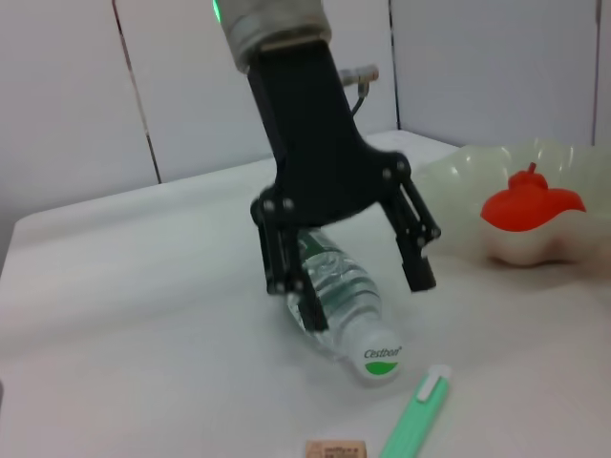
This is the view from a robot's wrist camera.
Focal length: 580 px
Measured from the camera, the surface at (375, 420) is 33.6 centimetres away.
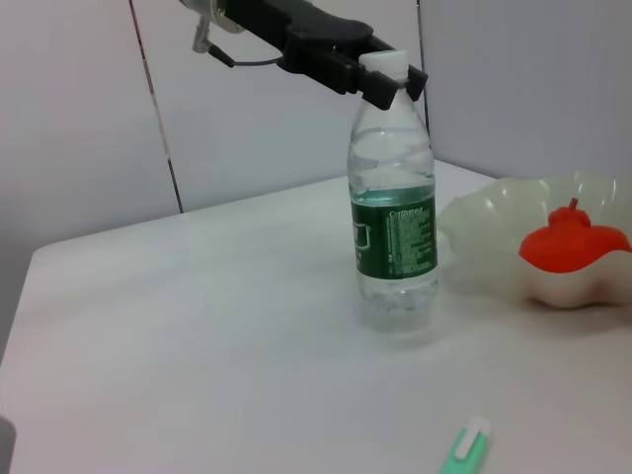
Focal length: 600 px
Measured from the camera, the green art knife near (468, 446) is 32.6 centimetres away.
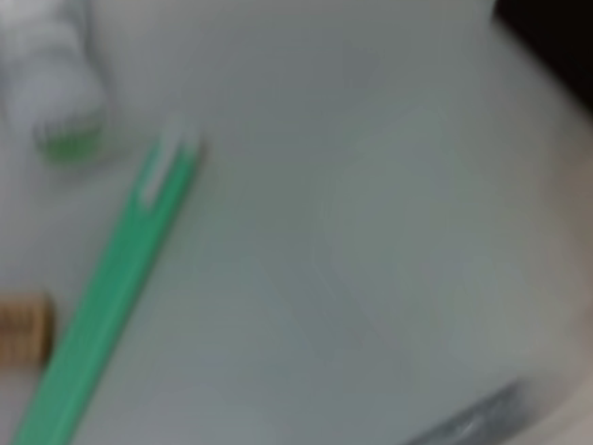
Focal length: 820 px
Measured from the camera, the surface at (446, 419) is 27.1 centimetres away.
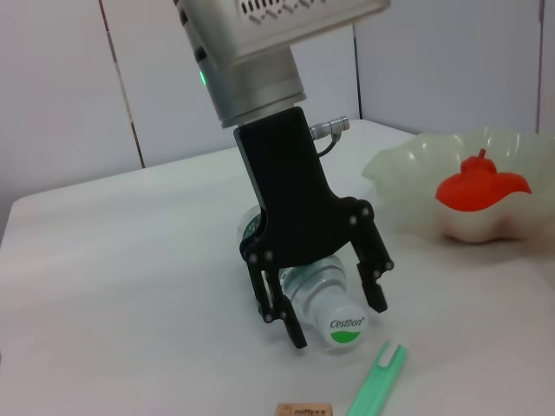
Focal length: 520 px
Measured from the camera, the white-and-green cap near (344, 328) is 34.5 centimetres away.
